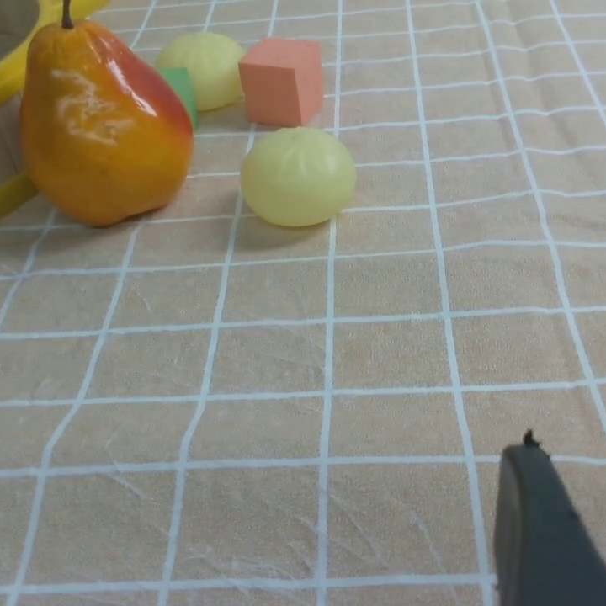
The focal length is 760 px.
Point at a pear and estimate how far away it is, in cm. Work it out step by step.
Position in the image: (106, 135)
Opposite edges: (26, 70), (175, 197)
Span in the image = sqrt((175 - 26)^2 + (197 - 70)^2) = 196 px
Physical span ≈ 8.9 cm
Depth = focal length * physical span / span in the image = 760 * 8.9 / 196 = 34.5 cm
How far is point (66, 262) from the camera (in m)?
0.380
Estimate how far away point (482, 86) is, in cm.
46.5
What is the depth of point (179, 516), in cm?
26.6
